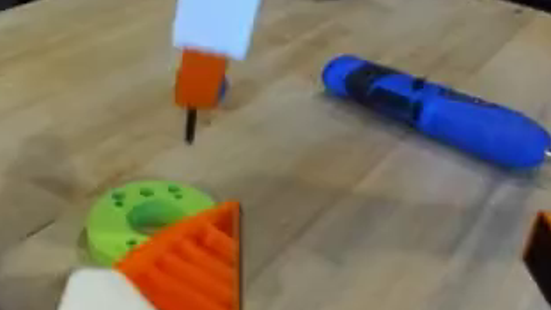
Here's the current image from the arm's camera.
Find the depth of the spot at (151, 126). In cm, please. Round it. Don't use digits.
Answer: fifty-five centimetres
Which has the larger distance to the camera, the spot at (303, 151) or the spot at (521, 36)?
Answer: the spot at (521, 36)
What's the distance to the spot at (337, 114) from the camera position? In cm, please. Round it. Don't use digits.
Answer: sixty-one centimetres
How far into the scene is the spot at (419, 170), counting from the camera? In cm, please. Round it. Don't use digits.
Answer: fifty-four centimetres
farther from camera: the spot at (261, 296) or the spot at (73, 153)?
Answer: the spot at (73, 153)
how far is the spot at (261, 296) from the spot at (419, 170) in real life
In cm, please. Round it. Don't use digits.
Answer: twenty-one centimetres
